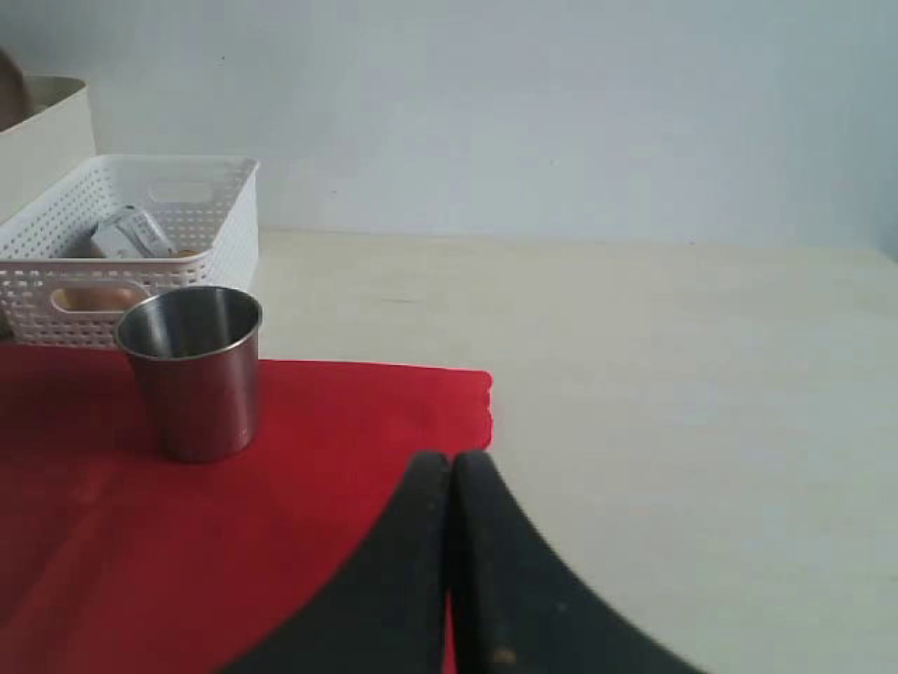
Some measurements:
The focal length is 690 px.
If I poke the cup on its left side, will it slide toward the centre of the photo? yes
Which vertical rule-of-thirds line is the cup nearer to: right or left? left
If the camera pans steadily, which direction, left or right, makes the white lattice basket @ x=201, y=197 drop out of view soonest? right
